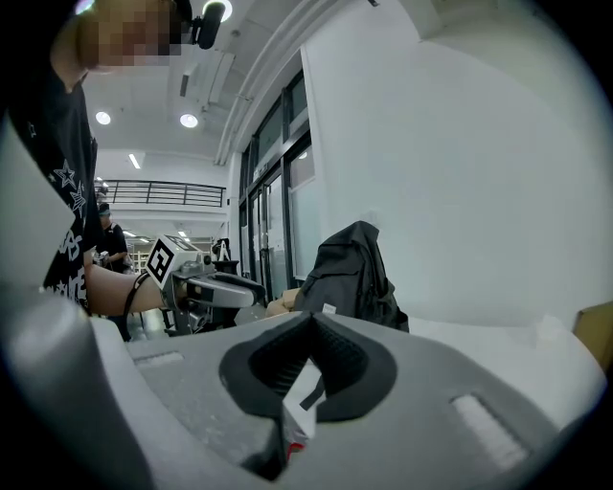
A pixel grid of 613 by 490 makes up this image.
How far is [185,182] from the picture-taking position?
3.911m

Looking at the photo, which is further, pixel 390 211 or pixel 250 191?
pixel 250 191

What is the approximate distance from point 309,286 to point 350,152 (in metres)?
0.897

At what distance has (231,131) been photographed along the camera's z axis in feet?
11.159

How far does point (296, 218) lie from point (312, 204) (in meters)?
0.350

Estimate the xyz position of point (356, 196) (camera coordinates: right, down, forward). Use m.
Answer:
(0.304, -0.278, 0.837)

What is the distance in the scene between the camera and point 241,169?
4116 mm

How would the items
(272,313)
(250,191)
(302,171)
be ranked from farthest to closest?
(250,191)
(302,171)
(272,313)

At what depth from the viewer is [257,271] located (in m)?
3.003

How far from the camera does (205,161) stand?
14.208ft

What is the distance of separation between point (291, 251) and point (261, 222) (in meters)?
1.023

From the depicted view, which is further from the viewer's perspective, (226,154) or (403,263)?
(226,154)

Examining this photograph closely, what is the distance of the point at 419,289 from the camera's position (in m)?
0.570

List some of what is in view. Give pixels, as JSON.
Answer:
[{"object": "backpack", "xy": [354, 274]}]

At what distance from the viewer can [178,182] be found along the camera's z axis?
148.30 inches

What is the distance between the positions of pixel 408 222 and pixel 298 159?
5.992 feet

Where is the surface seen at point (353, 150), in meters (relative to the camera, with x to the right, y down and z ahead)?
(0.307, -0.600, 0.833)

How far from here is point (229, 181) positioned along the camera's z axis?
13.825 ft
